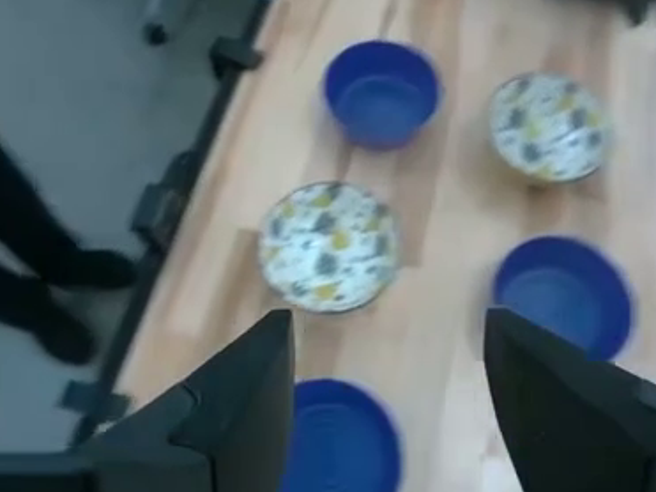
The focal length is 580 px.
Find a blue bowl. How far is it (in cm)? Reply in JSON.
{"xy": [381, 82], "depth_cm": 61.4}
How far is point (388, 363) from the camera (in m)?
0.496
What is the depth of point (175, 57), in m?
1.674
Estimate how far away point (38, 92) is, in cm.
162.4
